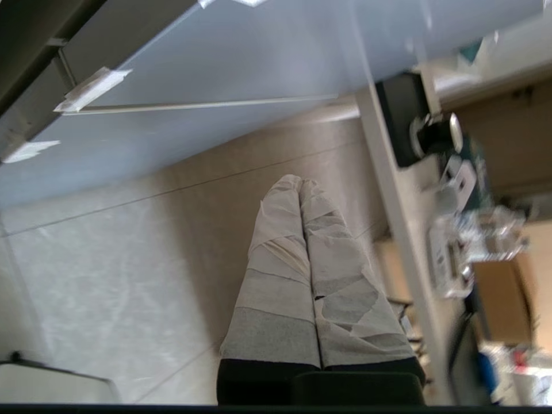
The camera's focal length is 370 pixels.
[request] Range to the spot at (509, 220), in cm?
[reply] 97.5 cm.
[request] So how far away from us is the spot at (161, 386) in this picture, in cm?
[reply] 125.8 cm.
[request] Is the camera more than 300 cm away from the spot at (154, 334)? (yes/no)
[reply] No.
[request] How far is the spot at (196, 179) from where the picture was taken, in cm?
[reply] 158.8 cm.
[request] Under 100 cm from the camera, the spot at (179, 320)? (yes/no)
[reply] No.
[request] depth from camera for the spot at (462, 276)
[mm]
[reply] 995 mm.
